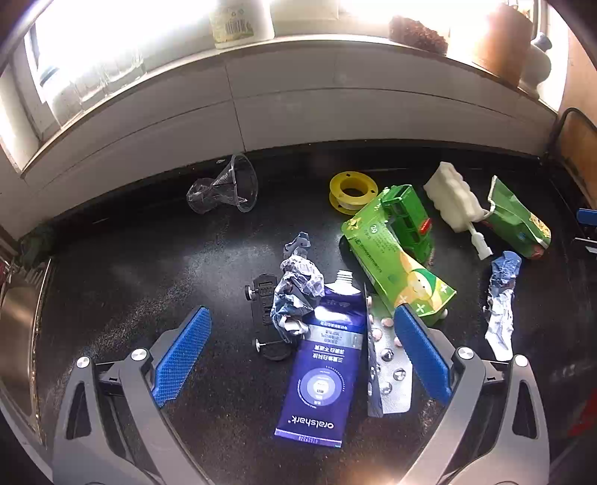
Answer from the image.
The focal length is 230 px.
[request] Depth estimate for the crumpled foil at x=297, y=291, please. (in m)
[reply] From where the picture was taken, the crumpled foil at x=297, y=291 is about 0.164 m away.
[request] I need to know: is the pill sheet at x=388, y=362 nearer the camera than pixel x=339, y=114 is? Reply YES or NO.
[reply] YES
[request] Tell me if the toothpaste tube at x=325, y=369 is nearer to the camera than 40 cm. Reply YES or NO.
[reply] YES
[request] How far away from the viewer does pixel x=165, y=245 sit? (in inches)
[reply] Measured from the camera, pixel x=165, y=245 is 9.8 in away.
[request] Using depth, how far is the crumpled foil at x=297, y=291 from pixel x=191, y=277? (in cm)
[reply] The 3D distance between the crumpled foil at x=297, y=291 and pixel x=191, y=277 comes to 12.8 cm.
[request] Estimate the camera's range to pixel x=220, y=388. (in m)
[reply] The distance from the camera to pixel x=220, y=388 is 0.160 m.
